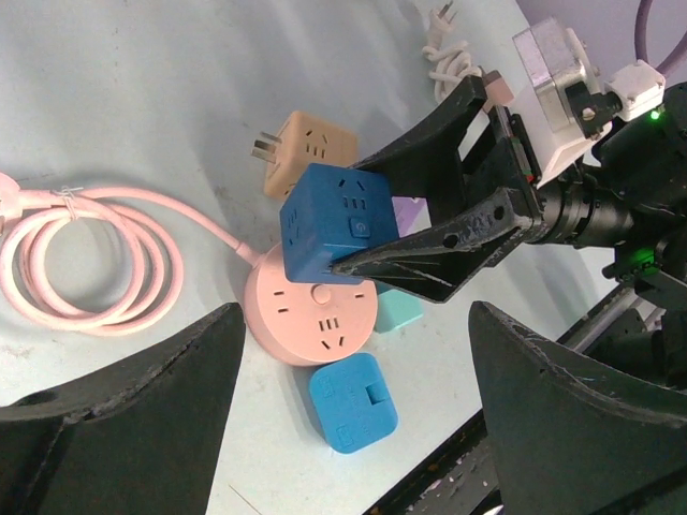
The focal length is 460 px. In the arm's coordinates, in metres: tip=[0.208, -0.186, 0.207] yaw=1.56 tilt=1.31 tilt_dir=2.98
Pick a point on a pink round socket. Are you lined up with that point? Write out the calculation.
Pink round socket: at (310, 321)
Where the gripper would land if it went straight down: (206, 383)
Error right in the image ≈ 0.063 m
Error up in the image ≈ 0.045 m
Image right, in the arm's axes = (cos(yaw), sin(yaw)) = (cos(1.56), sin(1.56)) = (0.011, 1.000)
Image up, in the arm's axes = (-sin(yaw), cos(yaw)) = (-1.000, 0.011)
Move = error right × image right + error up × image up = 0.063 × (0.011, 1.000) + 0.045 × (-1.000, 0.011) = (-0.044, 0.063) m
Goal = tip + move = (0.208, -0.186) + (-0.044, 0.063) = (0.164, -0.123) m
Length of the move = √((-0.044)² + 0.063²) = 0.077 m
Lined up (within 0.02 m)? 0.077 ≥ 0.02, so no
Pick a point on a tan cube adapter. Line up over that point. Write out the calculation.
Tan cube adapter: at (310, 140)
Where the gripper would land if it went straight down: (206, 383)
Error right in the image ≈ 0.042 m
Error up in the image ≈ 0.177 m
Image right, in the arm's axes = (cos(yaw), sin(yaw)) = (cos(1.56), sin(1.56)) = (0.011, 1.000)
Image up, in the arm's axes = (-sin(yaw), cos(yaw)) = (-1.000, 0.011)
Move = error right × image right + error up × image up = 0.042 × (0.011, 1.000) + 0.177 × (-1.000, 0.011) = (-0.177, 0.044) m
Goal = tip + move = (0.208, -0.186) + (-0.177, 0.044) = (0.031, -0.142) m
Length of the move = √((-0.177)² + 0.044²) = 0.182 m
Already lined up (within 0.02 m)? 0.182 ≥ 0.02, so no
